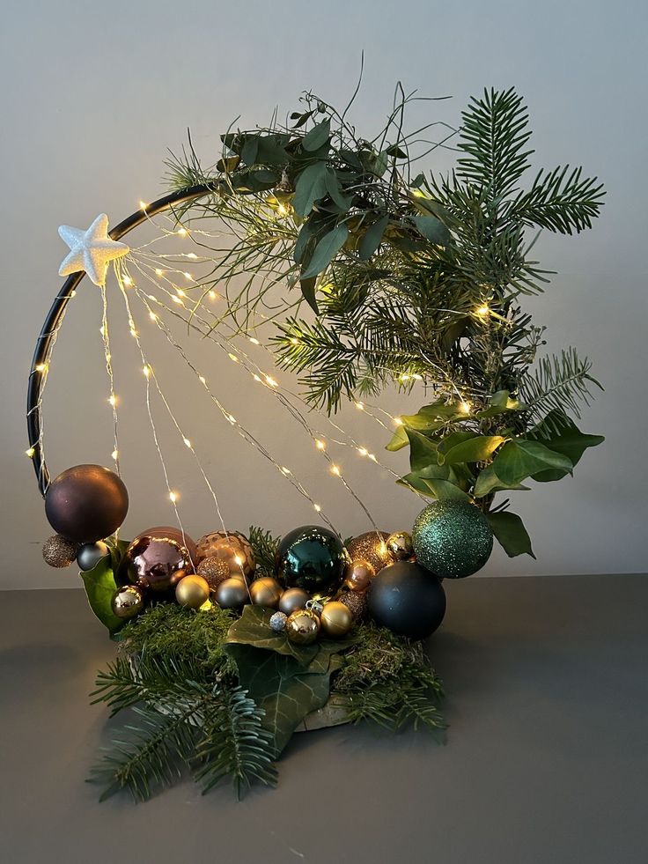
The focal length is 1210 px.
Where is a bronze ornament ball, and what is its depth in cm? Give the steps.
Position in the image: (86, 503)
Opposite edges: (45, 512), (128, 494)
Size in pixels = √((128 - 45)² + (512 - 494)²) = 85 px
Physical size ≈ 6.2 cm
Distance from the camera = focal length × physical size / size in pixels = 1210 × 6.2 / 85 = 88.3 cm
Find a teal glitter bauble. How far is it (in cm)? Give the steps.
Position in the image: (452, 539)
Opposite edges: (416, 521), (489, 556)
Size in pixels = √((489 - 416)² + (556 - 521)²) = 81 px
Physical size ≈ 5.6 cm
Distance from the camera = focal length × physical size / size in pixels = 1210 × 5.6 / 81 = 83.7 cm
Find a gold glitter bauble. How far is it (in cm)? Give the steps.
Position in the image: (228, 550)
Opposite edges: (199, 540), (254, 562)
Size in pixels = √((254 - 199)² + (562 - 540)²) = 59 px
Physical size ≈ 4.6 cm
Distance from the camera = focal length × physical size / size in pixels = 1210 × 4.6 / 59 = 94.3 cm
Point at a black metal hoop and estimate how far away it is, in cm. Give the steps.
Position in the image: (59, 313)
Opposite edges: (38, 487), (191, 186)
Size in pixels = √((191 - 38)² + (487 - 186)²) = 338 px
Physical size ≈ 25.4 cm
Distance from the camera = focal length × physical size / size in pixels = 1210 × 25.4 / 338 = 90.9 cm
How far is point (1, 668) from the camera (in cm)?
89.7
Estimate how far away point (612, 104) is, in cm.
104.8
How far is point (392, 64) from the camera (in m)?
1.04
